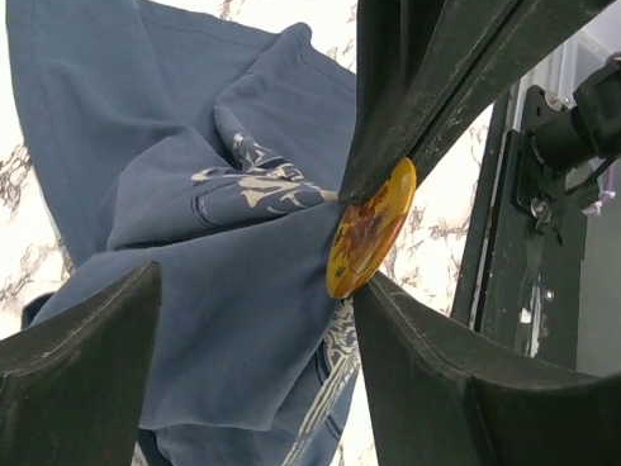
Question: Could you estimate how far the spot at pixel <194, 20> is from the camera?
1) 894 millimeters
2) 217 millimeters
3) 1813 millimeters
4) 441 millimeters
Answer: 4

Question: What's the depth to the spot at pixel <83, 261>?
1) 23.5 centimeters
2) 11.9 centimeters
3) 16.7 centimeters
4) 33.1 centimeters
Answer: 4

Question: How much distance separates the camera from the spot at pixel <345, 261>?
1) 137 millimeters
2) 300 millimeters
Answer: 1

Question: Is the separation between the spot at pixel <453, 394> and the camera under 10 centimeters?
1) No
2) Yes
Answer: 2

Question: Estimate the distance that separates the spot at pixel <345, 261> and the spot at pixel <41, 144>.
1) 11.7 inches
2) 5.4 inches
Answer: 1

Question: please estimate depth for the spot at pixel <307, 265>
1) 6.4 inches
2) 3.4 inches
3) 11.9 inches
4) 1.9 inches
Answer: 1

